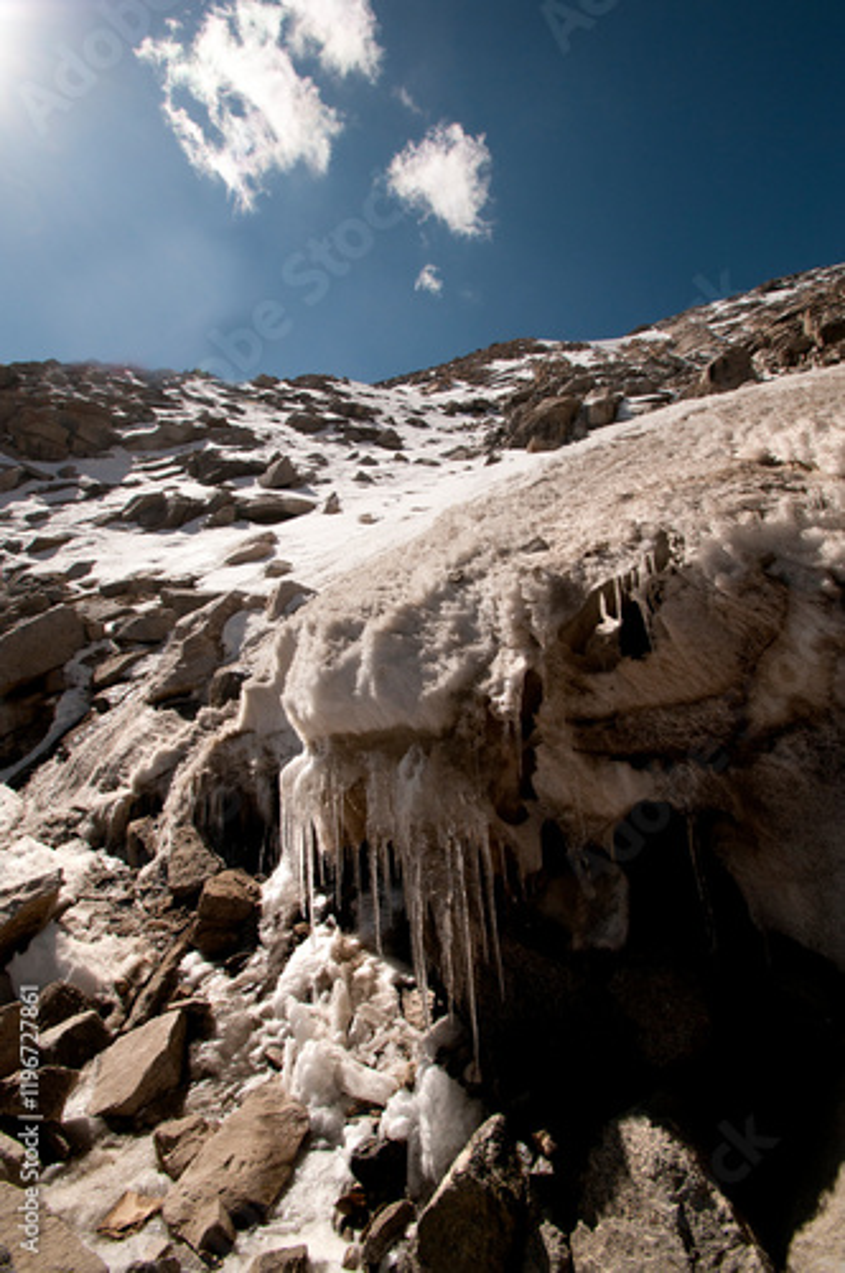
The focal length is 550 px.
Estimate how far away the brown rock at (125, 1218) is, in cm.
264.5
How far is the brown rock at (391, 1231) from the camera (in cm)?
245.1
